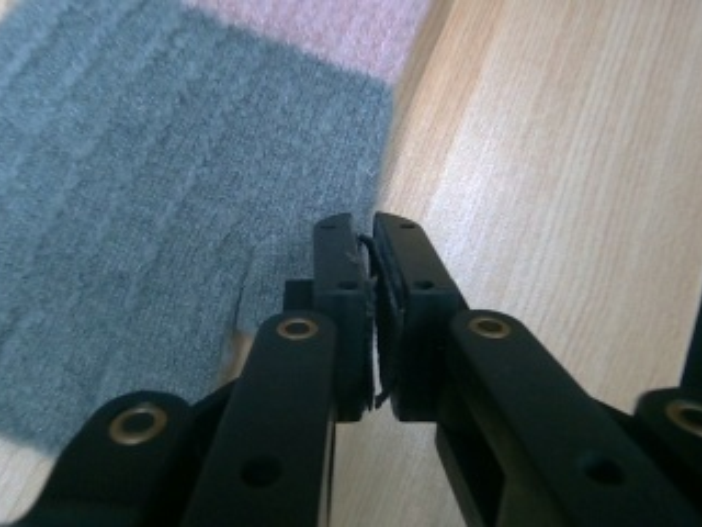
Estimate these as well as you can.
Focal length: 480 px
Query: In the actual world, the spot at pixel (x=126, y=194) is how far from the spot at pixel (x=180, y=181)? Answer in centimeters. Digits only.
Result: 1.2
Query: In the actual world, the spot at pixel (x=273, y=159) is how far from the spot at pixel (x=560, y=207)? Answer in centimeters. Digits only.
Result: 8.0
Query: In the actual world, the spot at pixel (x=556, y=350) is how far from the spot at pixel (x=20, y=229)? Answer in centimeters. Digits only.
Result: 13.4
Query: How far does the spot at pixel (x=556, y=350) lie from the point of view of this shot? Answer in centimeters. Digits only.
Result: 12.8
